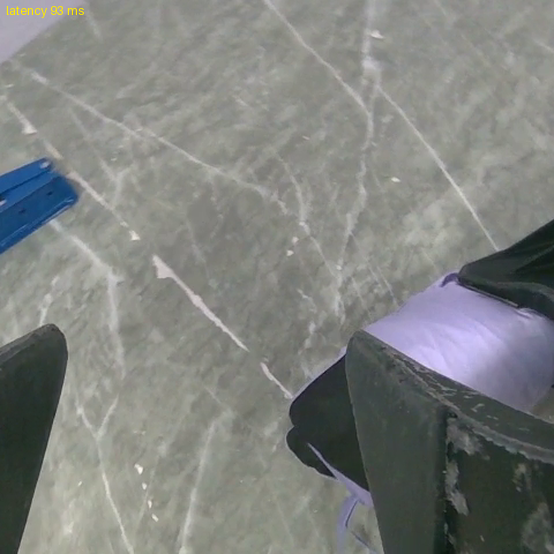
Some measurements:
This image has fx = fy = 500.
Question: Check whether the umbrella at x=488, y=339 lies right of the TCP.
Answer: Yes.

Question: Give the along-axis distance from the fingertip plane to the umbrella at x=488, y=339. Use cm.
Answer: 4.5 cm.

